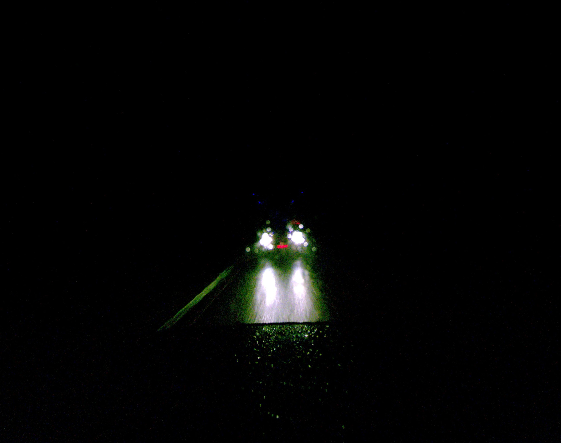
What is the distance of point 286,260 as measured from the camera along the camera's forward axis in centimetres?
872

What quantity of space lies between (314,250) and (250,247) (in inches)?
171

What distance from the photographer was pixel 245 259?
30.6 ft

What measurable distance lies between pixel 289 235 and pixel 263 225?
55553mm

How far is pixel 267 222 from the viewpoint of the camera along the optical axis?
3109 inches

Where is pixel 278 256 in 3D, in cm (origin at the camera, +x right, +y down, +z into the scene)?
(-14, 164, 984)

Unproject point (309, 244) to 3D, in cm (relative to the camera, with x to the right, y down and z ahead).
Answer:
(202, 152, 1408)

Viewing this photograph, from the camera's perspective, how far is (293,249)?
32.5 ft

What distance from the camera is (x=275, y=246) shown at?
9303mm

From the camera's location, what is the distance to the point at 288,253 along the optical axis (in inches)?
373

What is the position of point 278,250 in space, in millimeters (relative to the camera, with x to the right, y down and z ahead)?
(-167, 1227, 9149)

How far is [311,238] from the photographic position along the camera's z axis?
1940 centimetres

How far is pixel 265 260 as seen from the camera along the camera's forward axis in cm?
893

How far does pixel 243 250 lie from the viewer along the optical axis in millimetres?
11835
